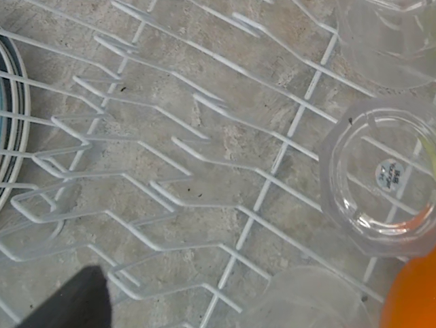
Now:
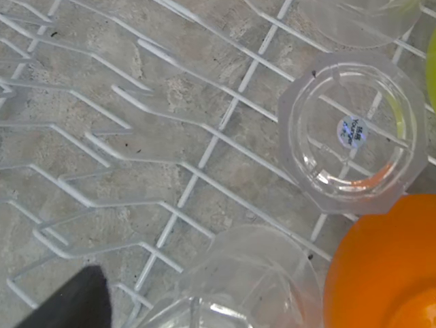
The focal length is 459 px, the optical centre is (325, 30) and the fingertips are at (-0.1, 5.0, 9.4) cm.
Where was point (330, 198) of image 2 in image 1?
[372, 241]
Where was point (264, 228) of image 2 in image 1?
[318, 270]
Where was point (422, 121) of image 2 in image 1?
out of view
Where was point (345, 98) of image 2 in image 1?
[388, 140]
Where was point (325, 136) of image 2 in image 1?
[367, 179]
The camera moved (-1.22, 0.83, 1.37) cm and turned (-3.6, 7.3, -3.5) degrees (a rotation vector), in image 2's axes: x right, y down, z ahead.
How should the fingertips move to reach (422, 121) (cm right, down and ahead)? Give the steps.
Same point in image 1: out of view, so can't triangulate
Depth ~ 19.3 cm
Right of the camera ~ 4.1 cm
Down from the camera ~ 3.6 cm
From the fingertips = (right, down, depth) - fingertips = (4.1, 3.6, 19.3) - (-0.1, 5.0, 9.4) = (4.2, -1.4, 9.9) cm
If I closed now, would that point be between the fingertips? no
